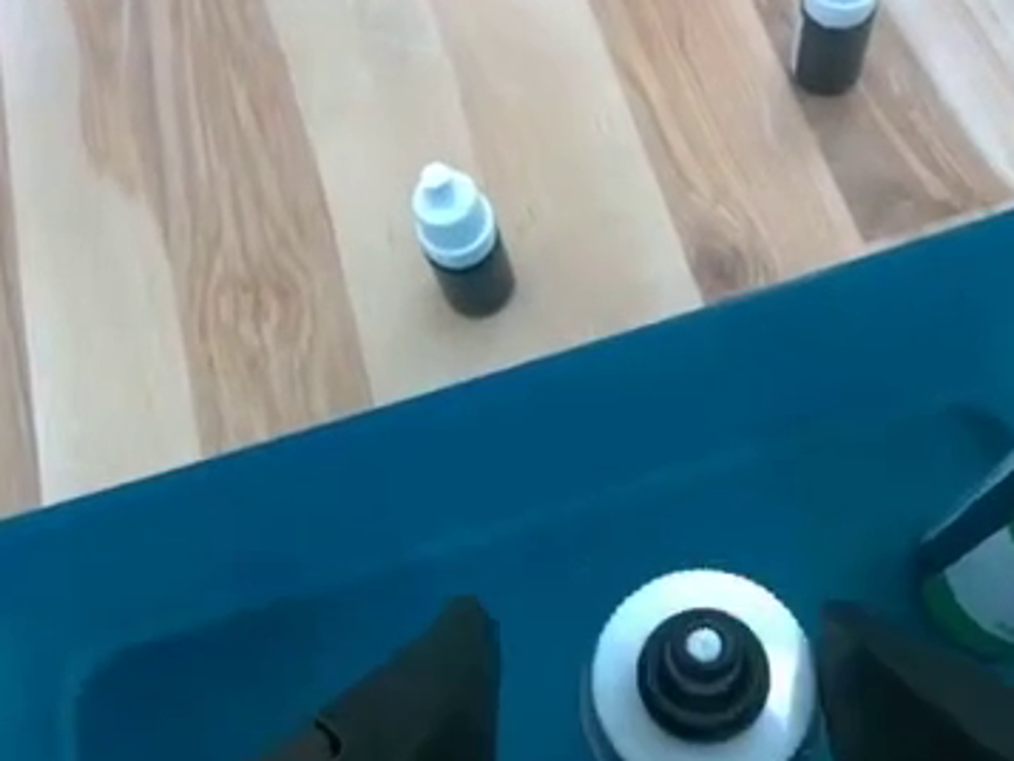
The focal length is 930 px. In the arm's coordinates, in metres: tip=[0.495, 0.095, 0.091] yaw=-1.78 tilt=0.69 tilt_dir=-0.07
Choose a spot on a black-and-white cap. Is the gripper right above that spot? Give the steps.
Black-and-white cap: pixel (702, 682)
Spot straight below the gripper: (660, 635)
Error right in the picture ≈ 0.004 m
Error up in the picture ≈ -0.006 m
Picture right, in the arm's axes = (cos(yaw), sin(yaw)) = (cos(-1.78), sin(-1.78)) = (-0.208, -0.978)
Picture up, in the arm's axes = (-sin(yaw), cos(yaw)) = (0.978, -0.208)
Move = error right · picture right + error up · picture up = 0.004 · (-0.208, -0.978) + (-0.006) · (0.978, -0.208) = (-0.007, -0.003) m
Goal = tip + move = (0.495, 0.095) + (-0.007, -0.003) = (0.488, 0.092) m
Length of the move = √((-0.007)² + (-0.003)²) = 0.008 m
Lined up (within 0.02 m)? 0.008 < 0.02, so yes
